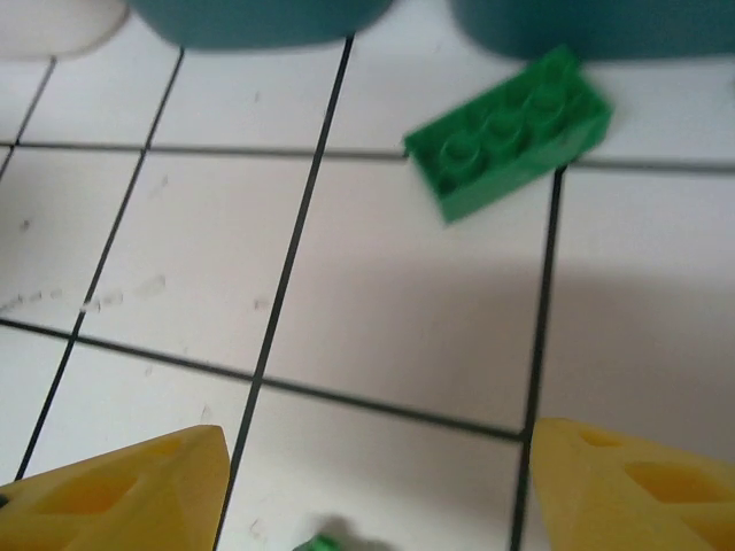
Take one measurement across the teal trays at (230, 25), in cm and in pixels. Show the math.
Real span ≈ 10.8 cm
Edge pixels: (149, 25), (368, 25)
Apparent span = 368 - 149 = 219 px
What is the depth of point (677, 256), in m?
0.147
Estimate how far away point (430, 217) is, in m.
0.176
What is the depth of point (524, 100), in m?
0.158
